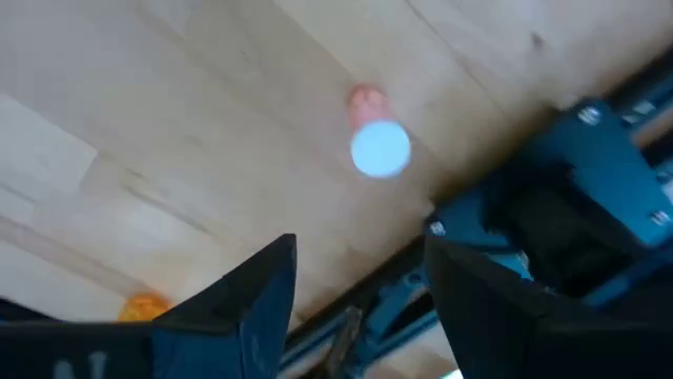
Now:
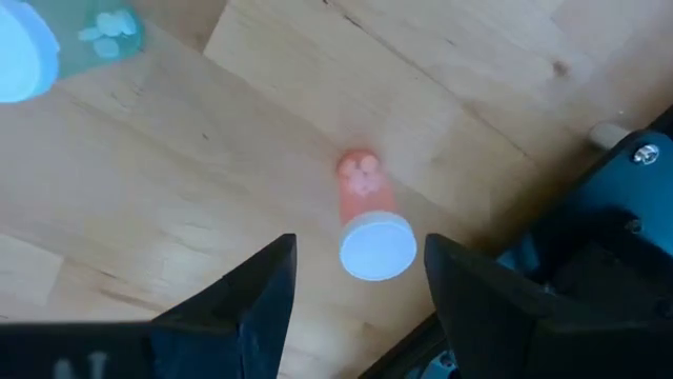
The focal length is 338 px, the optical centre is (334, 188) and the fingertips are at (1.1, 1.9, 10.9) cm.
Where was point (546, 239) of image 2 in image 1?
[504, 182]
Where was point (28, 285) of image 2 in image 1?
[62, 173]
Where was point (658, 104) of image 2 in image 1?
[608, 80]
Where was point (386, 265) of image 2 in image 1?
[386, 161]
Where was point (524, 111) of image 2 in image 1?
[504, 72]
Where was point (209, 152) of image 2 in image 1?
[243, 68]
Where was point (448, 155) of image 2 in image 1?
[439, 101]
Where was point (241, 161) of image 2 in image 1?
[267, 81]
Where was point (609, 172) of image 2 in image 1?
[562, 128]
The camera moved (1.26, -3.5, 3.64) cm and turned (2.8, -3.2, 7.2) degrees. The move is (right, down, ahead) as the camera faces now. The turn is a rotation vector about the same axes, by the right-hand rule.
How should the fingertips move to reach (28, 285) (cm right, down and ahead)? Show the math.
Match in image 1: (62, 173)
Lens distortion: small
Without the rotation = (62, 173) rotated by (-2.8, 3.2, -7.2) degrees = (93, 221)
Disparity in x = 93 - 28 = 65 px
Pixels from centre = 93 - 334 = -241 px
Depth = (focal length * move right - pixels from centre * move ahead) / disparity = (338 * 1.26 - (-241) * 3.64) / 65 = (425.88 - (-877.24)) / 65 = 1303.12 / 65 = 20.0 cm
Right of the camera ~ -18.4 cm
Down from the camera ~ 5.8 cm
From the fingertips = (right, down, depth) - fingertips = (-18.4, 5.8, 20.0) - (1.1, 1.9, 10.9) = (-19.5, 3.9, 9.1) cm
Would closing now pinch that exact spot? no
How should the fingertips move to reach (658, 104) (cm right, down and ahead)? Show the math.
Match in image 1: (608, 80)
Lens distortion: small
Without the rotation = (608, 80) rotated by (-2.8, 3.2, -7.2) degrees = (620, 58)
Disparity in y = 58 - 104 = -46 px
Pixels from centre = 58 - 188 = -130 px
Depth = (focal length * move down - pixels from centre * move ahead) / disparity = (338 * (-3.5) - (-130) * 3.64) / (-46) = (-1183 - (-473.2)) / (-46) = -709.8 / (-46) = 15.4 cm
Right of the camera ~ 15.0 cm
Down from the camera ~ -3.9 cm
From the fingertips = (right, down, depth) - fingertips = (15.0, -3.9, 15.4) - (1.1, 1.9, 10.9) = (13.9, -5.8, 4.5) cm
Would closing now pinch that exact spot? no
